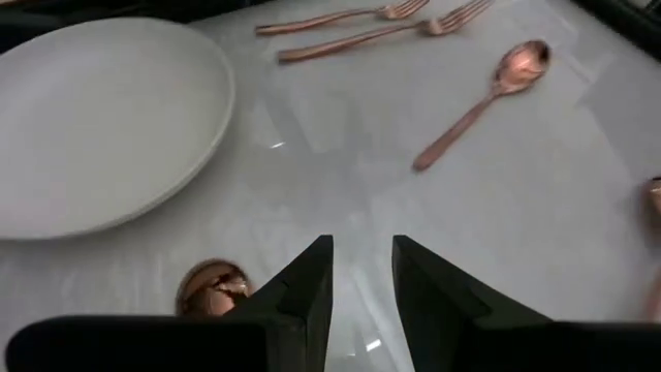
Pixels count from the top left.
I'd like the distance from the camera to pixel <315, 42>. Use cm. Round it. 30
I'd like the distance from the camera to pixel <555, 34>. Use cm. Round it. 31
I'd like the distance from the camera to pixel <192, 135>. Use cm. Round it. 24
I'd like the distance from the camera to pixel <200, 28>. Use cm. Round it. 31
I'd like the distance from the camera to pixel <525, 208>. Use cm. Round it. 22
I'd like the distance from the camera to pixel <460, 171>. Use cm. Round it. 24
